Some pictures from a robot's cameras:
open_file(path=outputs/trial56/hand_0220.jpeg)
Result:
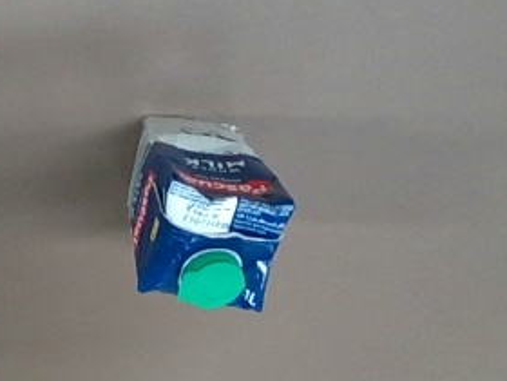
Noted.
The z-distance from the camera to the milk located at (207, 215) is 34.7 cm.
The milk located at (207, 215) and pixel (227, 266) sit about 2.8 cm from each other.
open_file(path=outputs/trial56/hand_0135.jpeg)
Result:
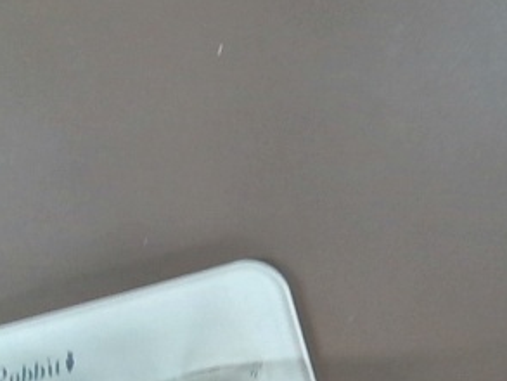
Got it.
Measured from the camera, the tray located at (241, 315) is 52.9 cm away.
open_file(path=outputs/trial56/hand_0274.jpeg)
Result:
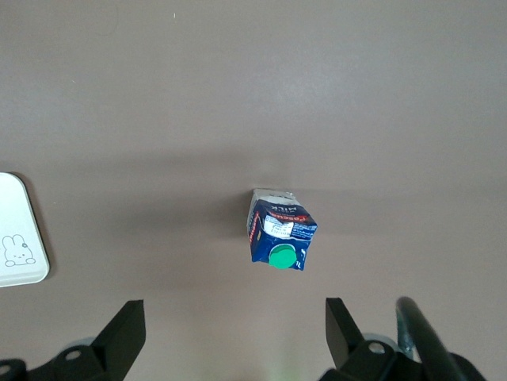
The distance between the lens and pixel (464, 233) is 58.4 cm.
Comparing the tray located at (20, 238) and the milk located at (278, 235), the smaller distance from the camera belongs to the milk.
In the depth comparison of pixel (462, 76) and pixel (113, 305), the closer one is pixel (462, 76).
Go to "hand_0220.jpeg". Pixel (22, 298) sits 56.9 cm from the camera.
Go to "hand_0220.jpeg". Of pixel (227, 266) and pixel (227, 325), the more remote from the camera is pixel (227, 325).
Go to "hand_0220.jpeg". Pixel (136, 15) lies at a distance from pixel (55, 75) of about 7.6 cm.
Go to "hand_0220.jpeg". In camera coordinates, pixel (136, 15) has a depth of 50.6 cm.
